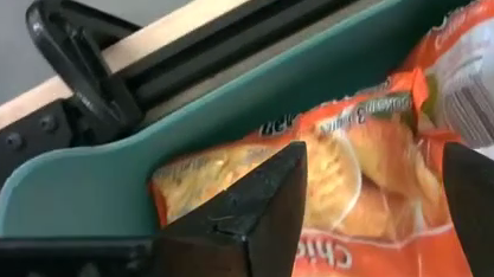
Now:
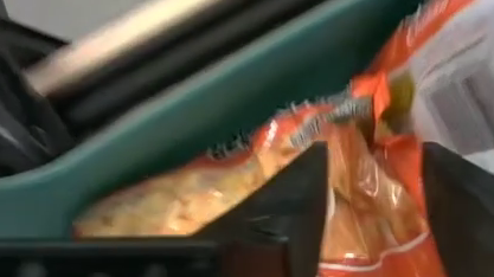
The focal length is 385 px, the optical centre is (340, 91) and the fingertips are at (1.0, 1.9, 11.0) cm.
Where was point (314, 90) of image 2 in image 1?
[352, 82]
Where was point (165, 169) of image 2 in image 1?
[221, 142]
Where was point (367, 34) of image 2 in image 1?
[400, 35]
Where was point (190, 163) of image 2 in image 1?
[245, 138]
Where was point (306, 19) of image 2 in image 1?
[341, 21]
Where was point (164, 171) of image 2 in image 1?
[223, 142]
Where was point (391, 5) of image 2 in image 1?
[423, 9]
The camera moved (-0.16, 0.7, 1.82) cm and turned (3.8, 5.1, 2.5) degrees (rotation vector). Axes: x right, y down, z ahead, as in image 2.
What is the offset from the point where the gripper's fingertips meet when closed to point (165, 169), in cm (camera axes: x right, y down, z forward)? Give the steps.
Same point in image 1: (221, 142)
Lens distortion: small, but the parallax is too slight for a reliable depth
Depth ≈ 14.4 cm
Right of the camera = (x - centre x) * depth / focal length = (165 - 340) * 14.4 / 385 = -6.5 cm
Down from the camera = (y - centre y) * depth / focal length = (169 - 91) * 14.4 / 385 = 2.9 cm
From the fingertips = (right, down, depth) - fingertips = (-6.5, 2.9, 14.4) - (1.0, 1.9, 11.0) = (-7.5, 1.0, 3.4) cm
Between the fingers? no
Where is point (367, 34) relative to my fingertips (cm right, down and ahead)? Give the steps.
Same point in image 1: (400, 35)
Lens distortion: small
Corrected for the turn = (400, 35) rotated by (-3.8, -5.1, -2.5) degrees = (363, 60)
Shift in y = 60 - 34 = 26 px
Pixels from centre = 60 - 91 = -31 px
Depth = (focal length * move down - pixels from centre * move ahead) / shift = (385 * 0.7 - (-31) * 1.82) / 26 = (269.5 - (-56.42)) / 26 = 325.92 / 26 = 12.5 cm
Right of the camera = (x - centre x) * depth / focal length = (367 - 340) * 12.5 / 385 = 0.9 cm
Down from the camera = (y - centre y) * depth / focal length = (34 - 91) * 12.5 / 385 = -1.9 cm
From the fingertips = (right, down, depth) - fingertips = (0.9, -1.9, 12.5) - (1.0, 1.9, 11.0) = (-0.1, -3.8, 1.5) cm
Between the fingers? no
